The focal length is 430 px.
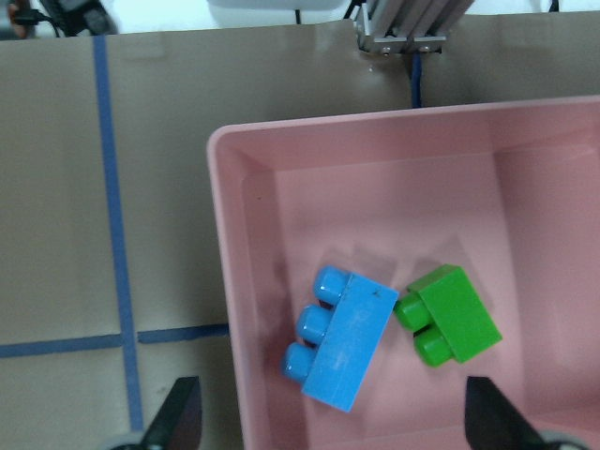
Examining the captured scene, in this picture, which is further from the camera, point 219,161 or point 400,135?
point 400,135

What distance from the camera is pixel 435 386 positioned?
0.35 metres

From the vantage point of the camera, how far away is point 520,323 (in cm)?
35.4

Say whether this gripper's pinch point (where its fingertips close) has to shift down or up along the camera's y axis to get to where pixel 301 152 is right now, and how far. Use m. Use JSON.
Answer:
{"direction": "up", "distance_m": 0.109}

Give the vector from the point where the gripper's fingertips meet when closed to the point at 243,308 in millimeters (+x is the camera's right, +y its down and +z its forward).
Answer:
(-50, -5, 119)

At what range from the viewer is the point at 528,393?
13.89 inches

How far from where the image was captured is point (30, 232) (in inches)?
13.02

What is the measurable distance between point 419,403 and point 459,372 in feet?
0.13

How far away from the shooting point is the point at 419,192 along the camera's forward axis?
0.35 m

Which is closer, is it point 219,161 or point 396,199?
point 219,161

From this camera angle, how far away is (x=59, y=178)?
1.095 feet

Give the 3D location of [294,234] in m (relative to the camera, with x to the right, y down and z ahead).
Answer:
(-0.006, 0.006, 0.343)

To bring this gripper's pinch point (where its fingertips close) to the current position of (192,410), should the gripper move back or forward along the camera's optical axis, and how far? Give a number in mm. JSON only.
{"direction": "back", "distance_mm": 26}

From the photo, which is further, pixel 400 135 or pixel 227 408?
pixel 227 408

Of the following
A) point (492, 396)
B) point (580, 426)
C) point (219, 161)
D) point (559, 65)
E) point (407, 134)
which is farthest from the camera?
point (559, 65)

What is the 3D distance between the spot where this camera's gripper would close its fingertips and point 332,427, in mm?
205

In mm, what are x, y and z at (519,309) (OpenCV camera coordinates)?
(177, 68, 355)

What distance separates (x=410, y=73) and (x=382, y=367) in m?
0.24

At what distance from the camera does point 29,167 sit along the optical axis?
0.33 m

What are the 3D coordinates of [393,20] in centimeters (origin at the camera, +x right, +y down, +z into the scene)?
(6.4, -14.5, 30.4)

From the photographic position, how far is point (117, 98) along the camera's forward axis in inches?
13.35

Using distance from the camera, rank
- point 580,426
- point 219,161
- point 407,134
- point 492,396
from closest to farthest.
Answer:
point 492,396, point 219,161, point 407,134, point 580,426

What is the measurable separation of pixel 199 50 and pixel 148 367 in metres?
0.25

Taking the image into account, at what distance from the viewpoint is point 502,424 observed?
0.386ft

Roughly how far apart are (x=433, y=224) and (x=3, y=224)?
334mm

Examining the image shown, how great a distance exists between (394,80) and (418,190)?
0.09 metres

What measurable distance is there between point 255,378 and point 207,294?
78mm
